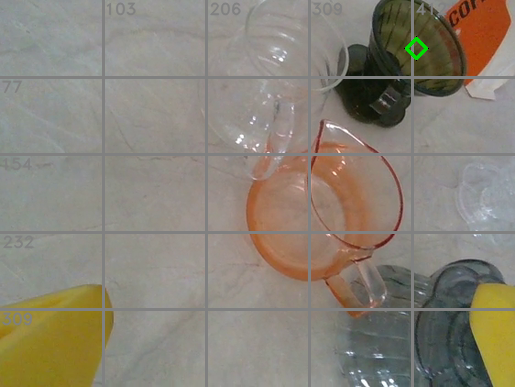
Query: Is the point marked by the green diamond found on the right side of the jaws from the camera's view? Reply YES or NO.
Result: YES.
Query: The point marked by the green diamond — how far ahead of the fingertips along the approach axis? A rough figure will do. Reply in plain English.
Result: In the gripper's forward direction, the gap from the tips to the point marked by the green diamond measures 31cm.
